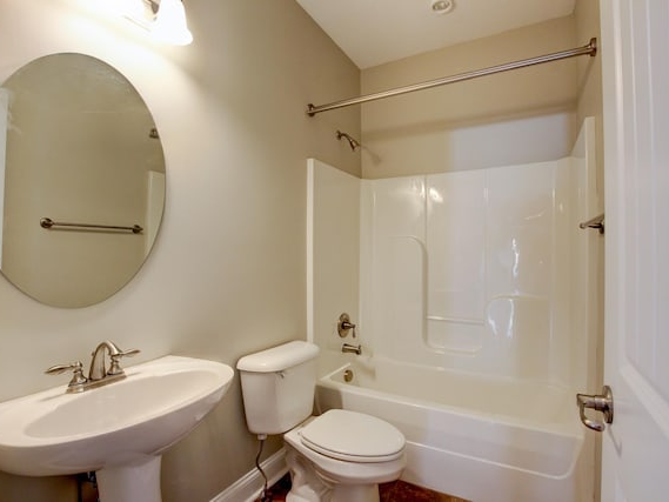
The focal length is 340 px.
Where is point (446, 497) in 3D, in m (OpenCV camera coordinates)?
(0.56, 1.23, 1.70)

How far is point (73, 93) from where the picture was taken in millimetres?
1083

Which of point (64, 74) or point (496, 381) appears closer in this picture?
point (64, 74)

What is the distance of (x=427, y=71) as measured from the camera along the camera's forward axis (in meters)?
2.60

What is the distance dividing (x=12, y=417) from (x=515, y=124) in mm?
2792

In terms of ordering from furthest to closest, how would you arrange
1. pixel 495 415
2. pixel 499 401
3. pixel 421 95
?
1. pixel 421 95
2. pixel 499 401
3. pixel 495 415

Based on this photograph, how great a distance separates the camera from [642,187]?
0.53m

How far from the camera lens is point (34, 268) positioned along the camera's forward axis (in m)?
0.99

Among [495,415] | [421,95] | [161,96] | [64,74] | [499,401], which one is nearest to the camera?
[64,74]

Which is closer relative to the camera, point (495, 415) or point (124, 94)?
point (124, 94)

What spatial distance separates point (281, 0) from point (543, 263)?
2235 mm

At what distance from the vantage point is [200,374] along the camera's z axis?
123cm

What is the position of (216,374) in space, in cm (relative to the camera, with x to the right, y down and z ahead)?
(-41, 43, 120)

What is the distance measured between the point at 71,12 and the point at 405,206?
210cm

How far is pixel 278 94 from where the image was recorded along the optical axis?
1.90 m

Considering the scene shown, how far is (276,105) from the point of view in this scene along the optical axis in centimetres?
190

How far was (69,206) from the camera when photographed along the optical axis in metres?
1.08

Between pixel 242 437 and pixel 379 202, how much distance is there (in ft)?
6.05

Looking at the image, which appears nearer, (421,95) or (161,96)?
(161,96)

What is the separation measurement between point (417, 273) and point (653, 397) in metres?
2.09

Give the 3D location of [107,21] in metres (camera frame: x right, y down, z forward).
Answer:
(-0.75, -0.76, 1.15)

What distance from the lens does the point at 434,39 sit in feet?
7.90

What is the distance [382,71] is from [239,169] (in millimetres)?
1751
